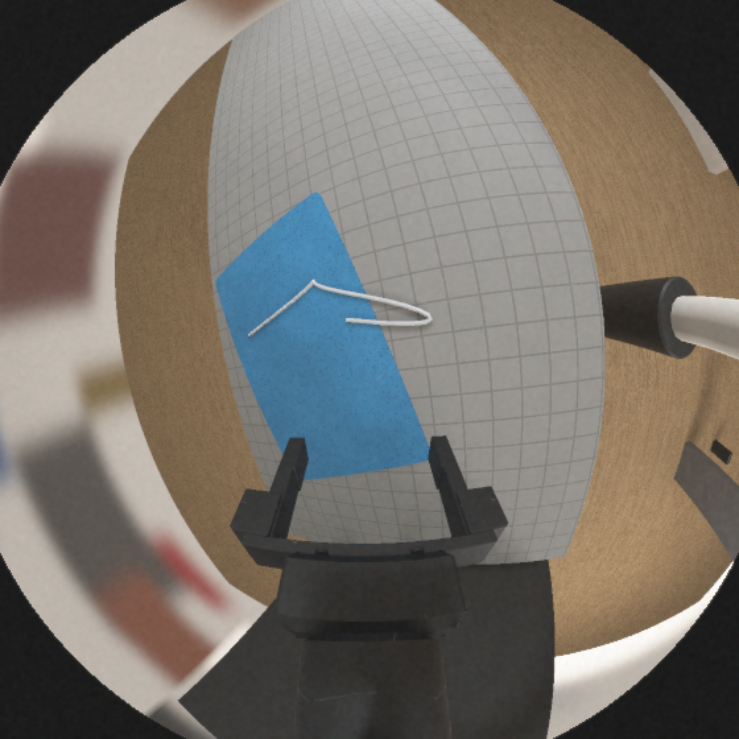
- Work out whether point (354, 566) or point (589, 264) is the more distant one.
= point (589, 264)
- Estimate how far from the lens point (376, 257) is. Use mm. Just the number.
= 256
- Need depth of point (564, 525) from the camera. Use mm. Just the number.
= 233
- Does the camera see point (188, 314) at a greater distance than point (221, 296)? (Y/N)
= Y
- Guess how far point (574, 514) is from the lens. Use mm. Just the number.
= 225
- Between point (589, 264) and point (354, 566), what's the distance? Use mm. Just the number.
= 301
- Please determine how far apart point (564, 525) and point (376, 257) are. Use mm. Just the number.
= 423
